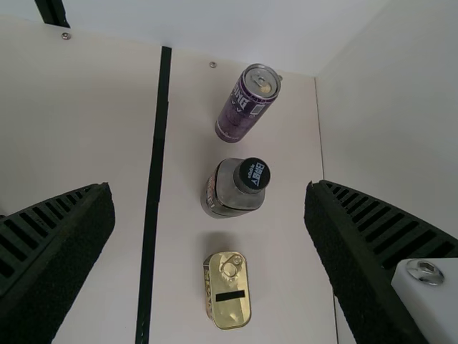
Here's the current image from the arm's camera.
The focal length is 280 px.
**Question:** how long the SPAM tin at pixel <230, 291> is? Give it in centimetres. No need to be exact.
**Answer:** around 10cm

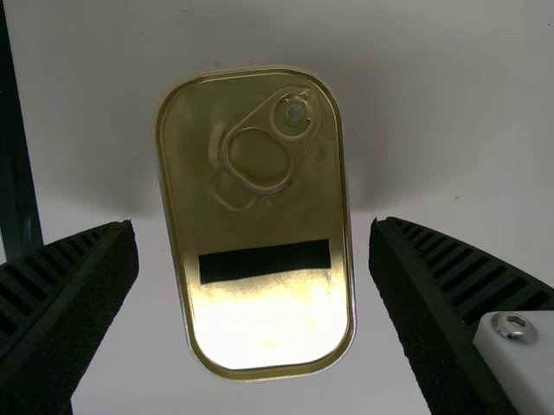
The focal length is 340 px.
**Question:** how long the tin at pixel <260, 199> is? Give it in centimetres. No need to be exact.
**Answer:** around 10cm

